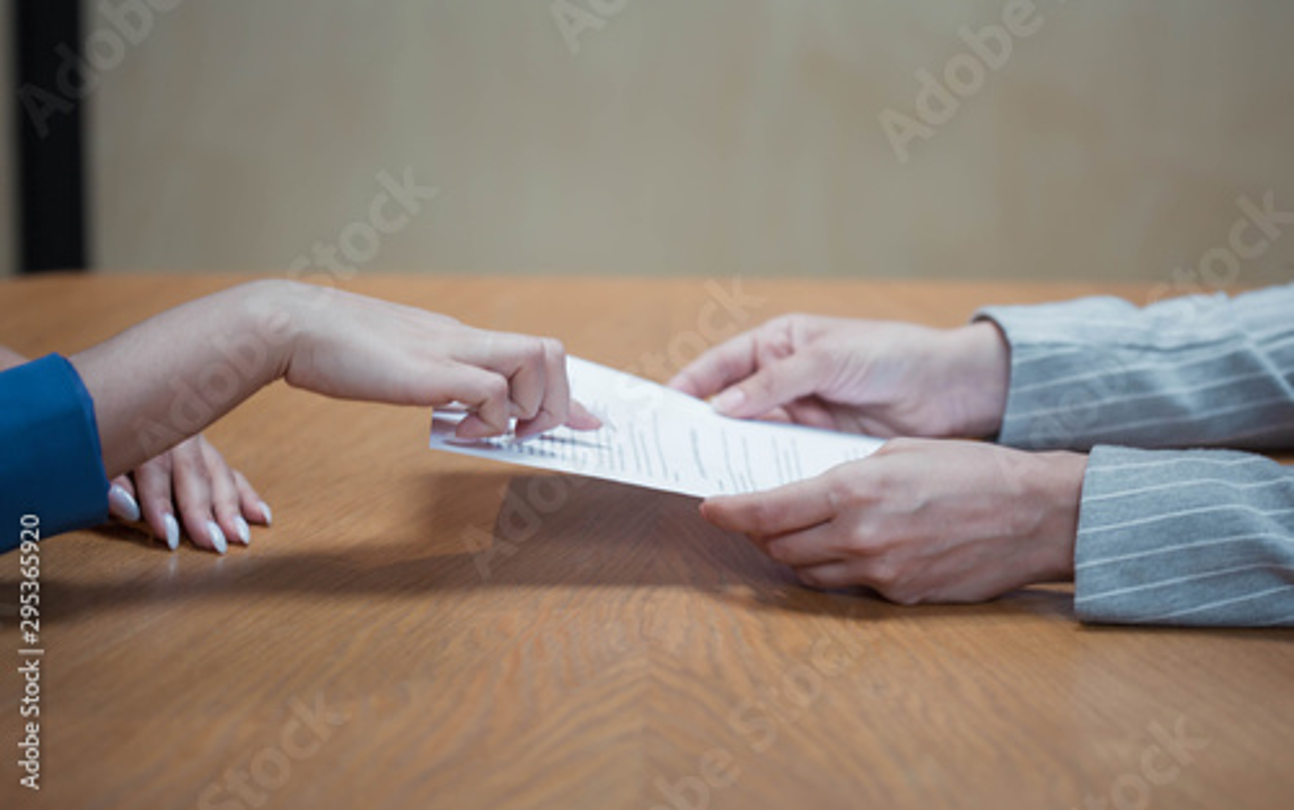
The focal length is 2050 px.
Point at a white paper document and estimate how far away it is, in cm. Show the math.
Pixel: (666, 441)
Endpoints: (433, 420), (873, 451)
Apparent span = sqrt((873 - 433)^2 + (451 - 420)^2) = 441 px
True span ≈ 20.5 cm
Depth = focal length * true span / apparent span = 2050 * 20.5 / 441 = 95.3 cm
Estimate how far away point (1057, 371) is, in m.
1.09
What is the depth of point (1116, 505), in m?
0.86
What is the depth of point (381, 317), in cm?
86.6
